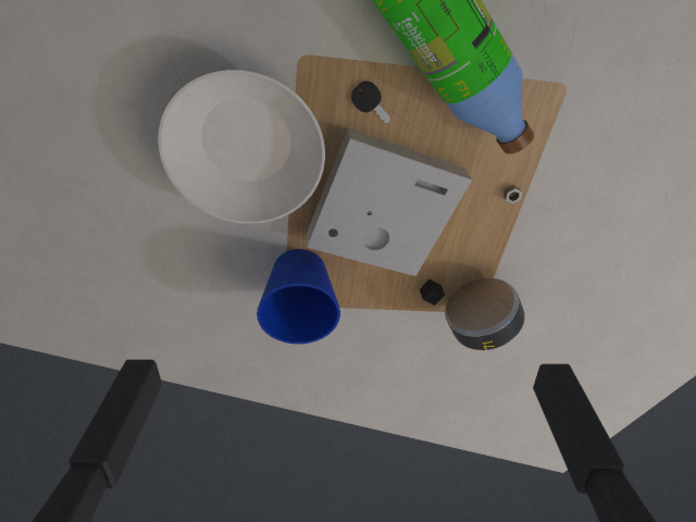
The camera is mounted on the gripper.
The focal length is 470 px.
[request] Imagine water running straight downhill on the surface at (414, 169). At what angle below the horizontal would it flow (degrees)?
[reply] 0°
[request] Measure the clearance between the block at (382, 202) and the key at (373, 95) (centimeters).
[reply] 1.7 centimetres
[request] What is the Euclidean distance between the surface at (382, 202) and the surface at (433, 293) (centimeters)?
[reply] 14.5 centimetres
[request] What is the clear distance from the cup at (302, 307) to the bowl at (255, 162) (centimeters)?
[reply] 5.6 centimetres
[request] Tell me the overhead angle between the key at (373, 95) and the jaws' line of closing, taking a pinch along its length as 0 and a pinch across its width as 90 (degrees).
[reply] 47°
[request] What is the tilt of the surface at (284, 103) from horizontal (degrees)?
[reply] 42°
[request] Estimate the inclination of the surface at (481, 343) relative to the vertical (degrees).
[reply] 67°
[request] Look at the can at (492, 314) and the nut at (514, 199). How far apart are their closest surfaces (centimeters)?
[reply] 9.5 centimetres
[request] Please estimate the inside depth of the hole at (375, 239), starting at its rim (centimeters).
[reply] 0.7 centimetres
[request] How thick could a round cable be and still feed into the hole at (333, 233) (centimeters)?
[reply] 1.0 centimetres
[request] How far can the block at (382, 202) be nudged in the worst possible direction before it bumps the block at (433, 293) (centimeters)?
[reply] 3.5 centimetres
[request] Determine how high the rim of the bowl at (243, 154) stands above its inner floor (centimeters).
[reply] 2.9 centimetres
